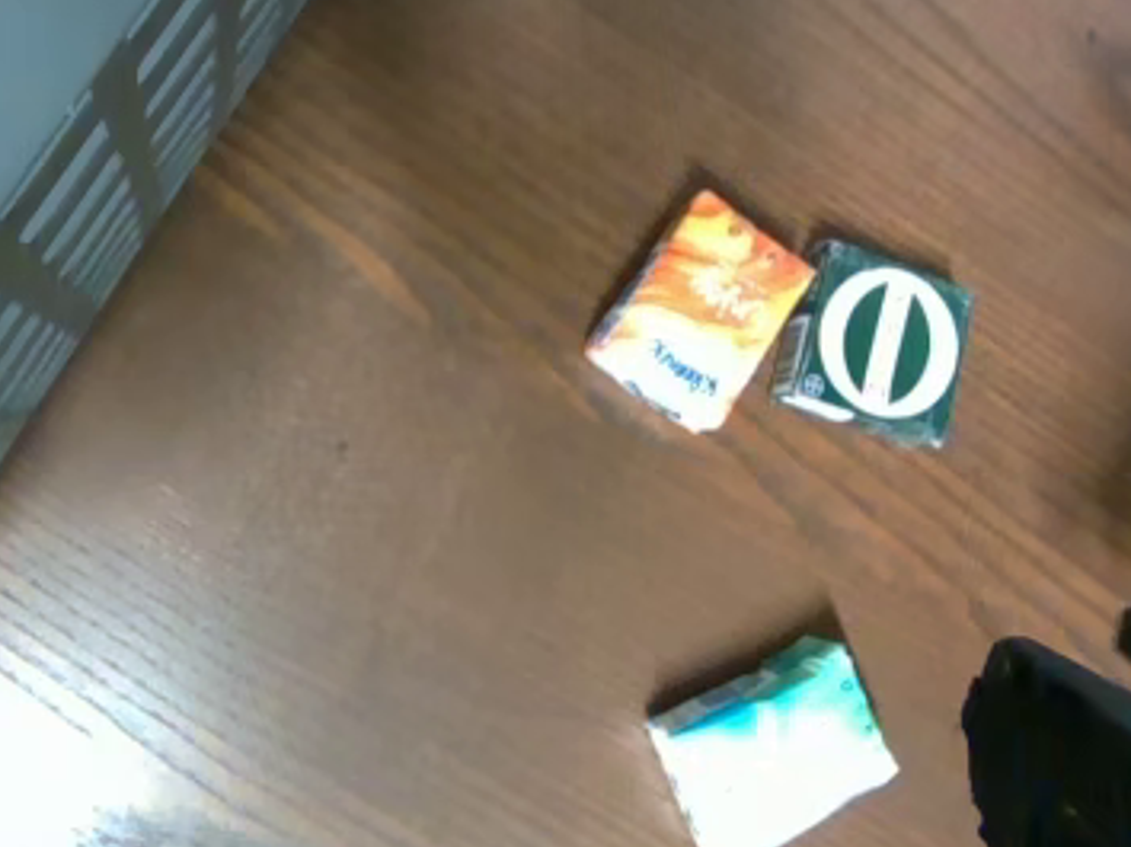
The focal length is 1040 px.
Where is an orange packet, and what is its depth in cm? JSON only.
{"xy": [694, 321], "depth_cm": 37.0}
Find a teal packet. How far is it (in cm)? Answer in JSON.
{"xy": [774, 752], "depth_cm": 35.2}
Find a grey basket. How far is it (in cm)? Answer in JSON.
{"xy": [107, 27], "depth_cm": 17.8}
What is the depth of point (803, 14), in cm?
42.8
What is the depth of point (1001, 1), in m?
0.445
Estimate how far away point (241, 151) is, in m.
0.382
